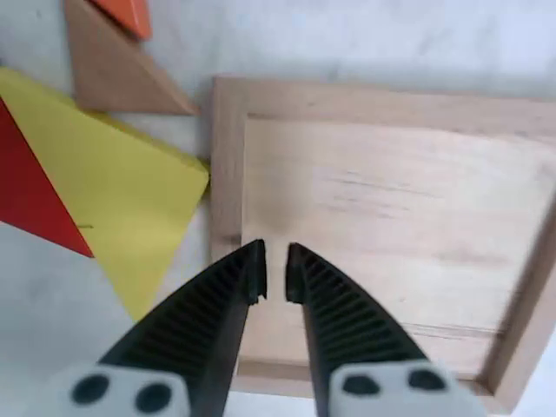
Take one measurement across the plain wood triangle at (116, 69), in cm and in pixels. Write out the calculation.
Actual size ≈ 2.8 cm
Edges: (80, 104), (140, 47)
Apparent size = sqrt((140 - 80)^2 + (104 - 47)^2) = 83 px
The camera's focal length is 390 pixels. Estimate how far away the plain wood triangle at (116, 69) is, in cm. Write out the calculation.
Distance = focal length * actual size / apparent size = 390 * 2.8 / 83 = 13.2 cm
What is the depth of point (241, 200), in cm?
13.8
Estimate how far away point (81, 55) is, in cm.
12.1
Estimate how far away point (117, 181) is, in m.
0.137
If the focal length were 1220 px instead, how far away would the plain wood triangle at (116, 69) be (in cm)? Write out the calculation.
Distance = focal length * actual size / apparent size = 1220 * 2.8 / 83 = 41.2 cm
